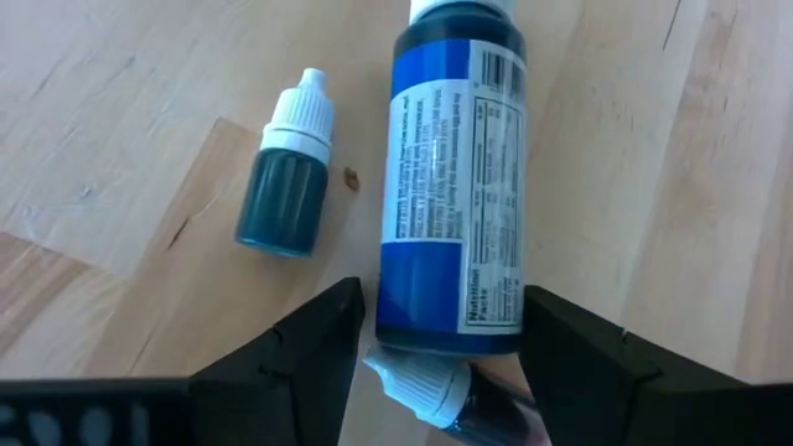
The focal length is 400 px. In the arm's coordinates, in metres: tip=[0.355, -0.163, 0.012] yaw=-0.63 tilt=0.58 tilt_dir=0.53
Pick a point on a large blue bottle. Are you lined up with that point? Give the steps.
Large blue bottle: at (452, 186)
Spot straight below the gripper: (437, 297)
Offset right in the picture ≈ -0.007 m (measured in the arm's xy plane; from this camera angle, the point appears right of the landing spot)
Offset up in the picture ≈ 0.022 m
Picture right, in the arm's axes = (cos(yaw), sin(yaw)) = (cos(-0.63), sin(-0.63)) = (0.808, -0.589)
Picture up, in the arm's axes = (-sin(yaw), cos(yaw)) = (0.589, 0.808)
Move = offset right × picture right + offset up × picture up = -0.007 × (0.808, -0.589) + 0.022 × (0.589, 0.808) = (0.007, 0.022) m
New position = tip + move = (0.355, -0.163) + (0.007, 0.022) = (0.362, -0.141) m
Length of the move = √(0.007² + 0.022²) = 0.023 m
Lined up (within 0.02 m)? 0.023 ≥ 0.02, so no
